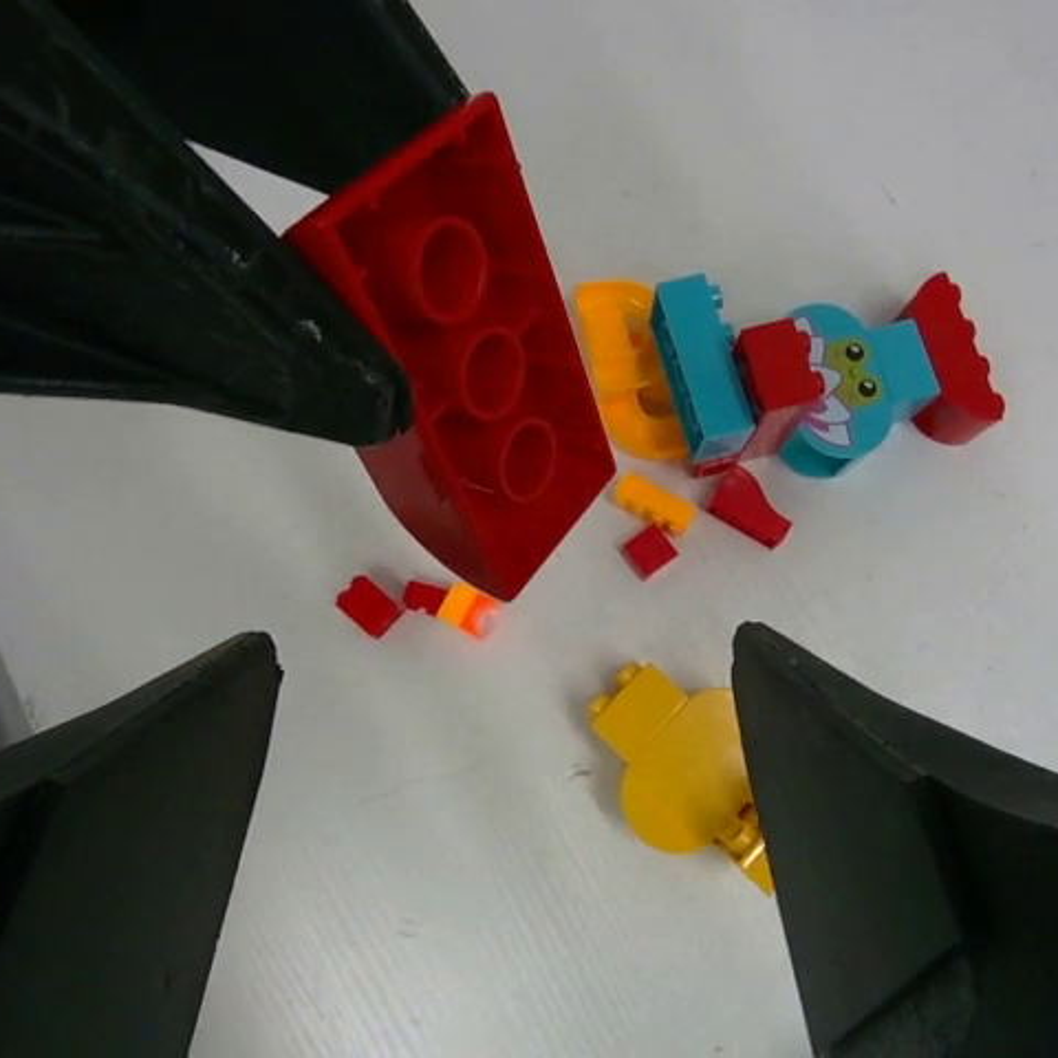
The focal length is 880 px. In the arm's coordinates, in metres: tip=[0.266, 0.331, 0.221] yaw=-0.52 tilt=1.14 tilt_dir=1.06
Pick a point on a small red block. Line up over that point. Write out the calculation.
Small red block: pixel (649, 549)
Spot straight below the gripper: (529, 717)
Gap right in the image ~ 0.048 m
Gap up in the image ~ 0.063 m
Image right, in the arm's axes = (cos(yaw), sin(yaw)) = (cos(-0.52), sin(-0.52)) = (0.868, -0.497)
Image up, in the arm's axes = (-sin(yaw), cos(yaw)) = (0.497, 0.868)
Move = gap right * image right + gap up * image up = 0.048 * (0.868, -0.497) + 0.063 * (0.497, 0.868) = (0.073, 0.031) m
Target = tip + move = (0.266, 0.331) + (0.073, 0.031) = (0.339, 0.362) m
Length of the move = sqrt(0.073**2 + 0.031**2) = 0.079 m
Lined up before moving (within 0.02 m)? 0.079 >= 0.02, so no
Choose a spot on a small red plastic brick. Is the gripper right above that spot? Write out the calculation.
Small red plastic brick: pixel (741, 505)
Spot straight below the gripper: (529, 717)
Gap right in the image ~ 0.084 m
Gap up in the image ~ 0.079 m
Image right, in the arm's axes = (cos(yaw), sin(yaw)) = (cos(-0.52), sin(-0.52)) = (0.868, -0.497)
Image up, in the arm's axes = (-sin(yaw), cos(yaw)) = (0.497, 0.868)
Move = gap right * image right + gap up * image up = 0.084 * (0.868, -0.497) + 0.079 * (0.497, 0.868) = (0.112, 0.027) m
Target = tip + move = (0.266, 0.331) + (0.112, 0.027) = (0.378, 0.358) m
Length of the move = sqrt(0.112**2 + 0.027**2) = 0.115 m
Lined up (within 0.02 m)? 0.115 >= 0.02, so no
